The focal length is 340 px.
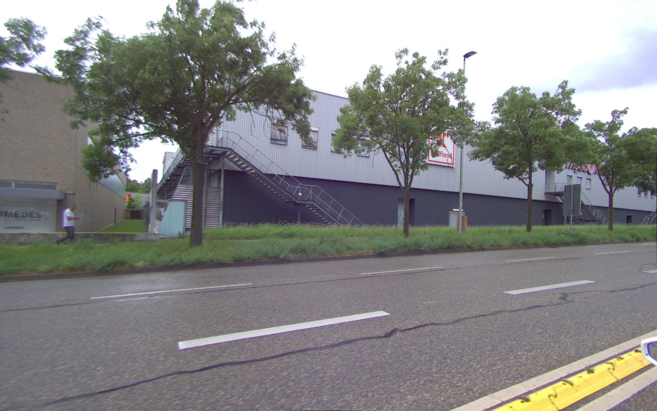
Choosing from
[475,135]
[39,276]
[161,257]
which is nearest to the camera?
[39,276]

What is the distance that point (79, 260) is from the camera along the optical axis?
9236mm

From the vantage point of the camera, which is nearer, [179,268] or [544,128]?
[179,268]

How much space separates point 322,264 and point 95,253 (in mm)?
6418

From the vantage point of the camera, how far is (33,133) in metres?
21.2

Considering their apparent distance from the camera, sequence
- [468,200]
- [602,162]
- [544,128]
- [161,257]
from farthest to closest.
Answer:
[468,200], [602,162], [544,128], [161,257]

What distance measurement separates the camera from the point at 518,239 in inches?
684

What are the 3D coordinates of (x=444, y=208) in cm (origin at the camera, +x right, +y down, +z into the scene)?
(1199, 5, 3553)

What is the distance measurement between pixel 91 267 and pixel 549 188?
51.3m

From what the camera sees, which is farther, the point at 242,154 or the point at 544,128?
the point at 242,154

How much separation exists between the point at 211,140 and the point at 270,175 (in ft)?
18.6

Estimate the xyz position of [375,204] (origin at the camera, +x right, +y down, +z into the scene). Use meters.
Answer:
(4.06, -0.31, 30.98)

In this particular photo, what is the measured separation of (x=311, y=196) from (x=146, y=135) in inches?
570

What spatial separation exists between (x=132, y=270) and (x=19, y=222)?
18.9m

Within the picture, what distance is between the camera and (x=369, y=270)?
9197mm

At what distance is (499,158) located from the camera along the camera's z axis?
62.8ft

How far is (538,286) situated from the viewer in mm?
7094

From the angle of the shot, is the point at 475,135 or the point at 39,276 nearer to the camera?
the point at 39,276

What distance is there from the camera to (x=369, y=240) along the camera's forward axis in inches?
539

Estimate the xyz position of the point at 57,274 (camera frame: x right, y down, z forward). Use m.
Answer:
(-6.99, 1.63, 8.60)

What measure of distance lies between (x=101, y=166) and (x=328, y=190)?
17.3m

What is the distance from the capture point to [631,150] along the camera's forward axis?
25.4 metres

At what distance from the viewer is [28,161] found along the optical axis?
69.3 feet
